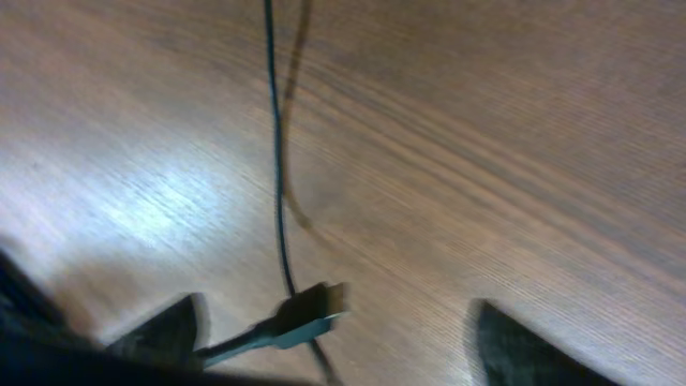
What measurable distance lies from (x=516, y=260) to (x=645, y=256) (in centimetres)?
6.1

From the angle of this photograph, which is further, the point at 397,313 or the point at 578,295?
the point at 397,313

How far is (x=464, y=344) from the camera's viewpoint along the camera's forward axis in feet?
0.706

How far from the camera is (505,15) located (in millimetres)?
201

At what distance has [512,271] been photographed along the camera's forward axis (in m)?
0.204

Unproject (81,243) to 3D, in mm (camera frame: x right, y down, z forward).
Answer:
(-270, 55, 360)

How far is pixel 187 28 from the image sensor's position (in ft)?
0.971

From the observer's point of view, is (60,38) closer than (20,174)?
Yes

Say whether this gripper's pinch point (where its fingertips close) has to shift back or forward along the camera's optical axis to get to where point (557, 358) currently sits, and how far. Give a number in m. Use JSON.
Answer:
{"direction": "back", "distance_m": 0.031}

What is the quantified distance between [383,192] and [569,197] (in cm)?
10.7

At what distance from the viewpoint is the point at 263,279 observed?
0.893 feet

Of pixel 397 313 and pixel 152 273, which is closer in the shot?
pixel 397 313

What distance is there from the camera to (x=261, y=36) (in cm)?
26.7

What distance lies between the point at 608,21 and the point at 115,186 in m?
0.403

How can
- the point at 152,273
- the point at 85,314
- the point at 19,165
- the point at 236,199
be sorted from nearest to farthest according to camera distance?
the point at 236,199
the point at 152,273
the point at 85,314
the point at 19,165

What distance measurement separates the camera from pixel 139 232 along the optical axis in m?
0.325

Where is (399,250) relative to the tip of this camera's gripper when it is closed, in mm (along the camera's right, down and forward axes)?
(39, 4, 135)

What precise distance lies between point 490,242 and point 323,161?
0.122 m

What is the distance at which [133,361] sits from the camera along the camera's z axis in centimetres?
6.2

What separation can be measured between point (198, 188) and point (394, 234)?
172 mm

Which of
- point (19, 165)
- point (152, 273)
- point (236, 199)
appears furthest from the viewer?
point (19, 165)

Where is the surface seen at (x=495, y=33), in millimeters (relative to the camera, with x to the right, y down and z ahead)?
(92, -93, 204)

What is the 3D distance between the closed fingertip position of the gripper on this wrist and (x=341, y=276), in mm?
154

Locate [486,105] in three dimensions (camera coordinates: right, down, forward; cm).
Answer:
(8.7, -5.1, 20.7)

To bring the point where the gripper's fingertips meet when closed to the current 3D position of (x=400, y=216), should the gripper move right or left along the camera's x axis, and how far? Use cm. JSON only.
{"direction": "right", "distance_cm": 4.0}

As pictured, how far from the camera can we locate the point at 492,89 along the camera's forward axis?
0.673 ft

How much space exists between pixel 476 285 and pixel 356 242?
81 mm
